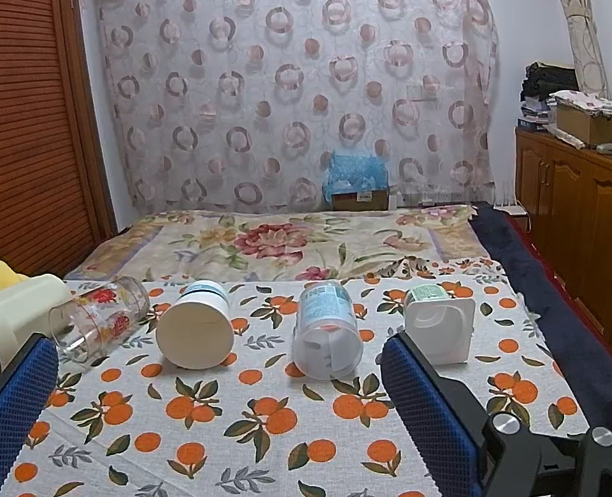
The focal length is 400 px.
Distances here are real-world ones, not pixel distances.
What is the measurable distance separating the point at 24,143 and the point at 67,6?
2.167ft

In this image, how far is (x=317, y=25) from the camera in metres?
1.95

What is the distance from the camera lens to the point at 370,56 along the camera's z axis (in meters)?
1.99

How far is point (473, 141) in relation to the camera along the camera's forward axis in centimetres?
206.2

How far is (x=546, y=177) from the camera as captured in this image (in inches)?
69.77

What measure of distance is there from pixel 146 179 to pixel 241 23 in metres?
1.12

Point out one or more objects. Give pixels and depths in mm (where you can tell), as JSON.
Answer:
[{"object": "green label", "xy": [428, 294], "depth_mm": 357}, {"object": "blue band", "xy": [206, 289]}, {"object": "blue label", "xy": [326, 302], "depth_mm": 347}, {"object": "cream tumbler", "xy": [8, 319], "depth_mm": 310}]

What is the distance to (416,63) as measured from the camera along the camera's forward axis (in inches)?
77.40

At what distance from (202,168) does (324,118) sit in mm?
773

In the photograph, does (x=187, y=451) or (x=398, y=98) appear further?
(x=398, y=98)

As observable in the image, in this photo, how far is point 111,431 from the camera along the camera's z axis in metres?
0.27

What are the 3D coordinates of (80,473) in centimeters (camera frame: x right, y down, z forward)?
(-15.6, 17.3, 22.8)

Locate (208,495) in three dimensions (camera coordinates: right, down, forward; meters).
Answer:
(-0.056, 0.166, 0.225)

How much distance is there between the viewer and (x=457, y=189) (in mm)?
2164

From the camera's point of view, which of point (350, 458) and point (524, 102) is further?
point (524, 102)

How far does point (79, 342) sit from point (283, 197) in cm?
198.1

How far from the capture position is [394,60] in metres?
1.98
